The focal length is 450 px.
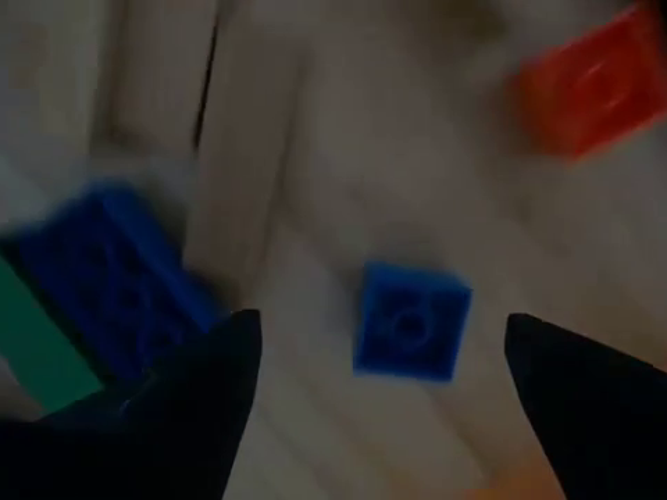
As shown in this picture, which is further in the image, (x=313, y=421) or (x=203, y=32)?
(x=313, y=421)

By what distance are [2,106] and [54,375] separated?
88mm

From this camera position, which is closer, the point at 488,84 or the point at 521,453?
the point at 488,84

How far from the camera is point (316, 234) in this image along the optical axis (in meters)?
0.155

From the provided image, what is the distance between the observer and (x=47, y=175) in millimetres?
151

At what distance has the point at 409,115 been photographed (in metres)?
0.147

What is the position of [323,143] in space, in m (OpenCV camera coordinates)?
(-0.003, -0.035, 0.149)

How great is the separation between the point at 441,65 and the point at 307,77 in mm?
43

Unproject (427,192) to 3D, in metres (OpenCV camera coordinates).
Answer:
(0.032, -0.019, 0.152)

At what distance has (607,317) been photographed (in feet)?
0.527

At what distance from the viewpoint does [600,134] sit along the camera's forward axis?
0.410 feet

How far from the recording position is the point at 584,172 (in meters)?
0.150

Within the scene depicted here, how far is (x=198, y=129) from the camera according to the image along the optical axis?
13.5 cm

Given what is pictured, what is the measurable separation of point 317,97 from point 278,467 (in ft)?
0.451

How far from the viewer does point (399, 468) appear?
0.174 m

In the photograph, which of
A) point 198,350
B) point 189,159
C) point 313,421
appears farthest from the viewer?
point 313,421

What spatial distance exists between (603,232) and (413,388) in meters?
0.088

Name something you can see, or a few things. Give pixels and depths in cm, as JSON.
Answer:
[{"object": "small blue brick", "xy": [412, 320], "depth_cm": 13.9}, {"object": "blue-and-green brick", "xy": [79, 306], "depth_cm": 13.3}]
